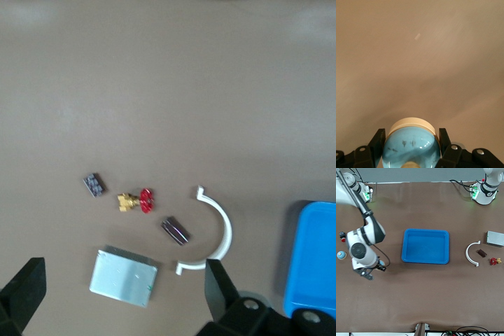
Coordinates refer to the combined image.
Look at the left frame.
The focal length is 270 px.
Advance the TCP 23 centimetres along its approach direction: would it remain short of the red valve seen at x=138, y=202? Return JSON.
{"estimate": true}

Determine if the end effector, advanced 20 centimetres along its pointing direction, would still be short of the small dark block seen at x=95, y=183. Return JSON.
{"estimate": true}

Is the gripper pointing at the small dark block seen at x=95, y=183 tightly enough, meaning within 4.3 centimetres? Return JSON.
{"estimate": false}

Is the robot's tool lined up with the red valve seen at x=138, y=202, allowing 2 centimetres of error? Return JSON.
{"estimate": false}

